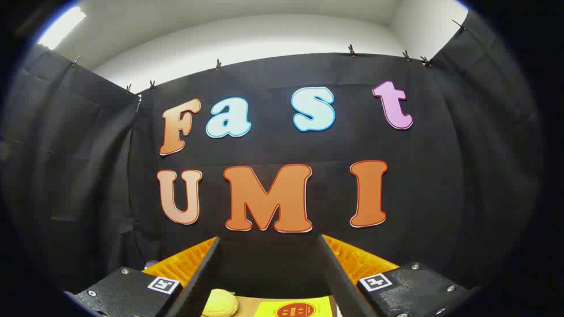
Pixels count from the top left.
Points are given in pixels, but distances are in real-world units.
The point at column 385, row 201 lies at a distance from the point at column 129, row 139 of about 1.406 m.
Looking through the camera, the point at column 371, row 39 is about 0.912 m away.
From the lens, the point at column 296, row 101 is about 0.782 m away.
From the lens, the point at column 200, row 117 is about 0.839 m away.
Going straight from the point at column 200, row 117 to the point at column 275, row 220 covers 0.648 m.
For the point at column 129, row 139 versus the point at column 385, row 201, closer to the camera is the point at column 385, row 201.
